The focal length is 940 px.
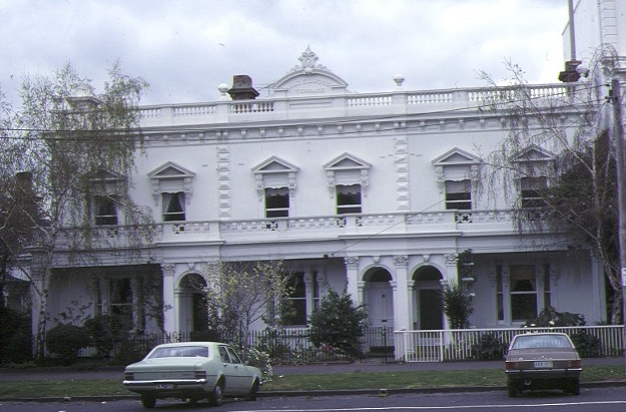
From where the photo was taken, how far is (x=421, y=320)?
3811cm

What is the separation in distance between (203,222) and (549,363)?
805 inches

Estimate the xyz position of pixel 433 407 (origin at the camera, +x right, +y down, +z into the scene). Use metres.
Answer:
(2.29, 3.84, 17.93)

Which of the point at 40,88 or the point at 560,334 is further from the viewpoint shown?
the point at 40,88

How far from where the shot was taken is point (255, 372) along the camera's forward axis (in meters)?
22.1

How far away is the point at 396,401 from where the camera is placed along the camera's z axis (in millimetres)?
19839

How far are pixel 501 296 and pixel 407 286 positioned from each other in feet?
14.9

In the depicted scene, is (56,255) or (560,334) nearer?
(560,334)

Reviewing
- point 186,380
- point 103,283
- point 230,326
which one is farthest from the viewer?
point 103,283

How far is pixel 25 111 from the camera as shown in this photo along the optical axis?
34.0m

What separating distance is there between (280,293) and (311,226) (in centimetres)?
418

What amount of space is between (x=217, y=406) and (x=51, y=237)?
57.2 ft

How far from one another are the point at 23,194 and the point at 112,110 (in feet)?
15.4

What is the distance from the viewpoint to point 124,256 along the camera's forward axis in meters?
37.6

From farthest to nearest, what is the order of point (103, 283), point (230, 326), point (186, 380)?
point (103, 283) → point (230, 326) → point (186, 380)

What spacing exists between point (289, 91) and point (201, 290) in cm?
934

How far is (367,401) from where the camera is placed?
2008 centimetres

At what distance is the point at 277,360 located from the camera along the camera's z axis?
32.8 m

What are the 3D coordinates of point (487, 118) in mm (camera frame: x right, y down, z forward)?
(6890, -3445, 37138)

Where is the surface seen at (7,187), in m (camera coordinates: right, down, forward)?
(-10.79, -0.64, 33.22)

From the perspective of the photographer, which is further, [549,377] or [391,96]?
[391,96]

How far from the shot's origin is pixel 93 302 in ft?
129

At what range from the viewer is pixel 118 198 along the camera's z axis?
37.3 meters
